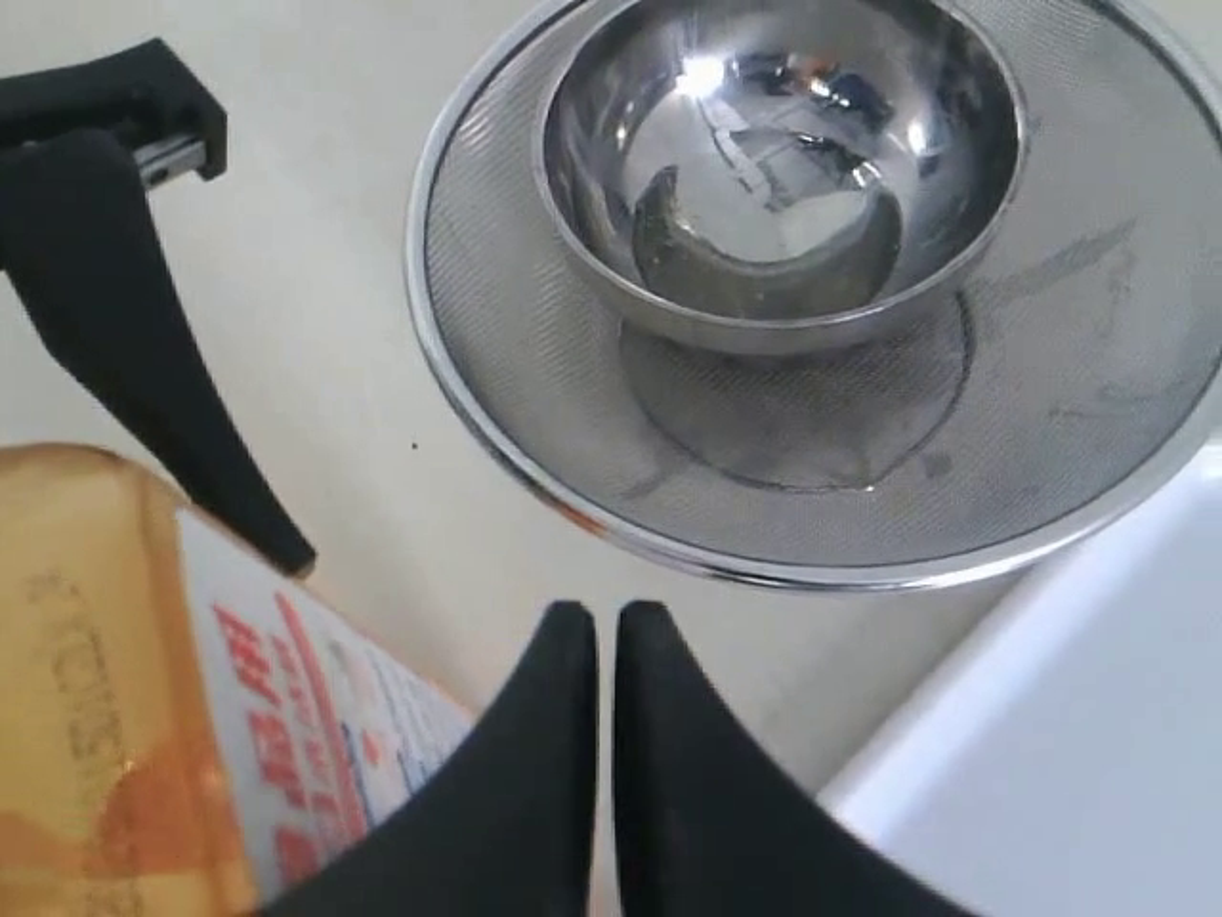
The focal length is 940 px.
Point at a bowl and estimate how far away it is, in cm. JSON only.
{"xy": [774, 180], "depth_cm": 29.3}
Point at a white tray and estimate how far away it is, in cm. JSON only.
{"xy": [1045, 778], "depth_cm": 24.0}
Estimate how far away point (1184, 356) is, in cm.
22.9
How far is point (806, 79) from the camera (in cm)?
29.5
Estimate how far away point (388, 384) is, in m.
0.32
